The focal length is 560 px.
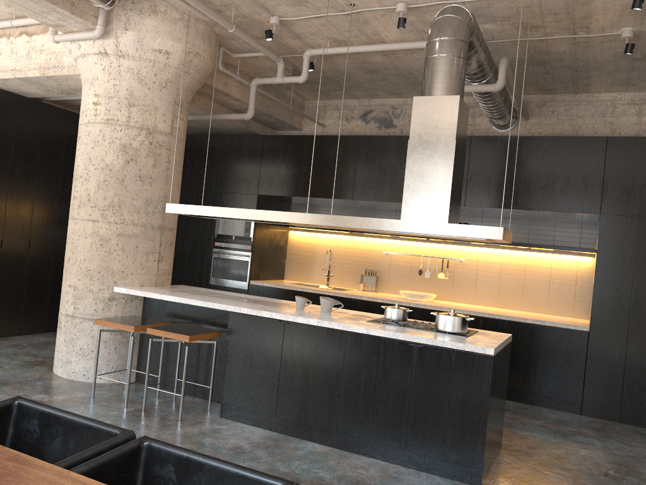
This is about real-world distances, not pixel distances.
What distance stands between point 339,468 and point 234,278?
4.47 m

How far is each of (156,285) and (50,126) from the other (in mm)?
3160

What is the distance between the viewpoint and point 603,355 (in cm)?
596

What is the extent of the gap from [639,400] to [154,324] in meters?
4.93

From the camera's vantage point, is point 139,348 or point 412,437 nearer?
point 412,437

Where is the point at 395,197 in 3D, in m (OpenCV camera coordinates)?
(0.91, -0.56, 7.04)

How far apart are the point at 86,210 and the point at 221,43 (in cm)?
236

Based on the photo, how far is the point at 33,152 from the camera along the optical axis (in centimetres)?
713

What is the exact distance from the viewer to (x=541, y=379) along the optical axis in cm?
621

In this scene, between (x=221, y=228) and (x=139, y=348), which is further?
(x=221, y=228)

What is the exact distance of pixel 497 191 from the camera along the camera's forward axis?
6513 millimetres

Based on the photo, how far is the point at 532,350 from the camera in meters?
6.26

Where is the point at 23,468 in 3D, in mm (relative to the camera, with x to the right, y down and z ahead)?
(-911, 687, 1699)

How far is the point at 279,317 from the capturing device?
4.53 metres

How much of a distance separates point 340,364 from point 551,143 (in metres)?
3.76

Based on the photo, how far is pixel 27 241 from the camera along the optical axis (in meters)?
7.17

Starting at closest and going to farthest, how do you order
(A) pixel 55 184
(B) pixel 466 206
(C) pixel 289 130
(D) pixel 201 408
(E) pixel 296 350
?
(E) pixel 296 350 → (D) pixel 201 408 → (B) pixel 466 206 → (A) pixel 55 184 → (C) pixel 289 130

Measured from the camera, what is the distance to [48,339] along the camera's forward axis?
23.5ft

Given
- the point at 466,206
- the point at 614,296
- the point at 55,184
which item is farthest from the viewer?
the point at 55,184

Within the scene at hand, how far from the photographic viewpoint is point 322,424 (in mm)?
4316

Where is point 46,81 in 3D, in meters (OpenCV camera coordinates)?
(-3.01, -1.76, 6.10)

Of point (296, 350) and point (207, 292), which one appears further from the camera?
point (207, 292)

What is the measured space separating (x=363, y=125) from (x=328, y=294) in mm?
2680
